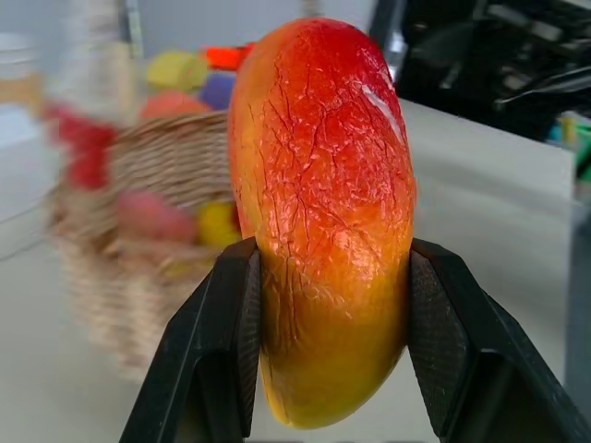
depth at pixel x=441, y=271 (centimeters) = 7
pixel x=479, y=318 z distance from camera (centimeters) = 6
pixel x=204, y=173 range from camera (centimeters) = 33
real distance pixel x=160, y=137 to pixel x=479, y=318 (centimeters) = 28
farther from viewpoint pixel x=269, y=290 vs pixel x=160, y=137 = pixel x=160, y=137
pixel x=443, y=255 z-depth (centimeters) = 8
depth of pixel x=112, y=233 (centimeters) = 17
